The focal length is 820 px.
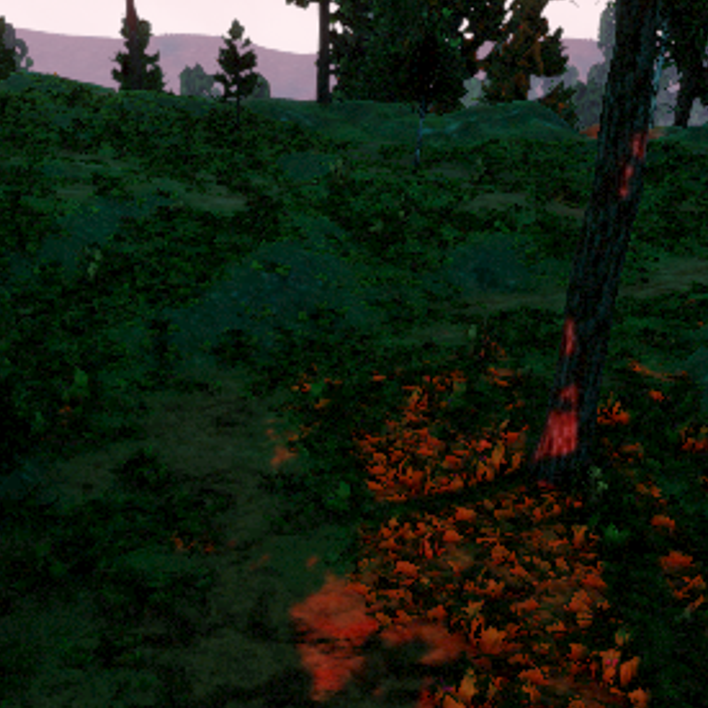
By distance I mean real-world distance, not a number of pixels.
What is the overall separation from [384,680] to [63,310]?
39.1ft

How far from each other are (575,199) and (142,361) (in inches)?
688

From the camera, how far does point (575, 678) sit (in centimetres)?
824

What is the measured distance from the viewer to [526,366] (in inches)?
591

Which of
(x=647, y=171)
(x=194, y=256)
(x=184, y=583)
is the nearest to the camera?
(x=184, y=583)

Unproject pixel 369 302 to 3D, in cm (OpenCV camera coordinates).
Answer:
(29, -101, 1882)

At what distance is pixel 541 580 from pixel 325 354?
803 centimetres

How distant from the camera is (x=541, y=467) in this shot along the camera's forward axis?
11673 mm

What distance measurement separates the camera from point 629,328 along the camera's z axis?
17.1 m

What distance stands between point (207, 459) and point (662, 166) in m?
24.6

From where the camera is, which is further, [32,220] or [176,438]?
[32,220]

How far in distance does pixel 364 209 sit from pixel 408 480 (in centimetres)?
1360

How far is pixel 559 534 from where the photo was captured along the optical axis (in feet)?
34.6

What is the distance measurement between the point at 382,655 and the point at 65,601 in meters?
3.69

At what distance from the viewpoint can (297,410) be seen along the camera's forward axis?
1459cm

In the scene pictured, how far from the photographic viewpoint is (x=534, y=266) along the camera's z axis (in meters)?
21.4

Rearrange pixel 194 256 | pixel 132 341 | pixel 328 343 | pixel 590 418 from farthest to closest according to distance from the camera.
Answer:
pixel 194 256, pixel 328 343, pixel 132 341, pixel 590 418

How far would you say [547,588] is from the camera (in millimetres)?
9628

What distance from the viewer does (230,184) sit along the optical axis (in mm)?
26407

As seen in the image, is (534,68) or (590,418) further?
(534,68)

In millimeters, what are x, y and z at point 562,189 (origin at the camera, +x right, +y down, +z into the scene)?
(6688, -5082, 28603)

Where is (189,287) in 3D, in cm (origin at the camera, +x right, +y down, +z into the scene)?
(-359, -132, 1805)

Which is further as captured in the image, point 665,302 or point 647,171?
point 647,171
